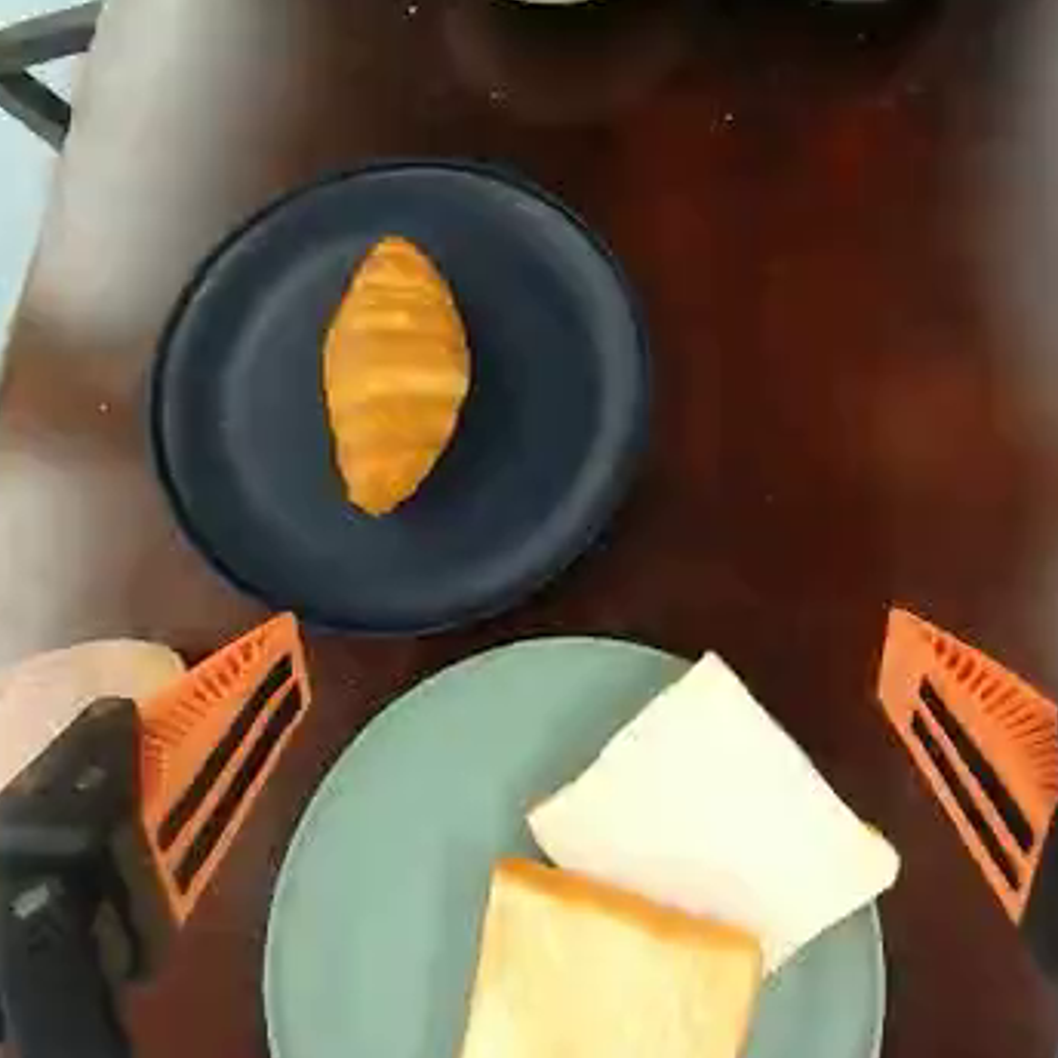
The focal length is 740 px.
### Can you estimate how wide the croissant at [398, 370] actually is?
A. 0.029 meters
B. 0.103 meters
C. 0.044 meters
D. 0.067 meters
D

### Q: distance between the dark plate at [561, 395] and the green plate at [349, 945]?
A. 0.160 meters
B. 0.270 meters
B

### From this photo, how wide is the dark plate at [561, 395]?
A. 0.368 meters
B. 0.532 meters
C. 0.254 meters
D. 0.768 meters
C

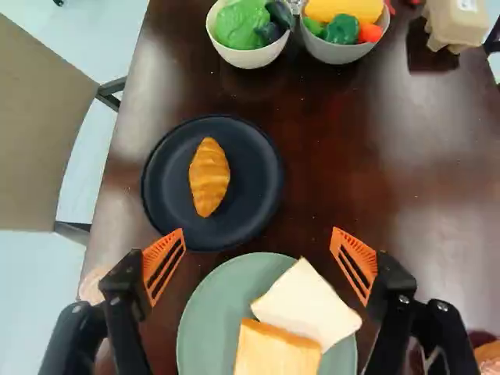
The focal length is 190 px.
### Q: distance between the dark plate at [257, 206] and the small carton at [455, 26]?
A. 0.850 meters
B. 0.509 meters
B

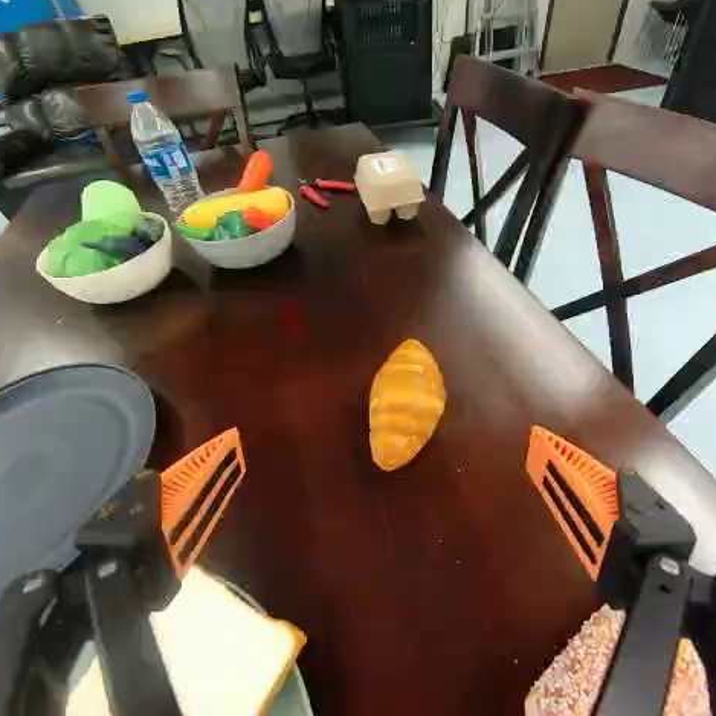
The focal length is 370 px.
### Q: distance between the table at [393, 594] and the empty dark plate at [22, 486]?
A. 0.348 meters
B. 0.096 meters
C. 0.147 meters
D. 0.226 meters
A

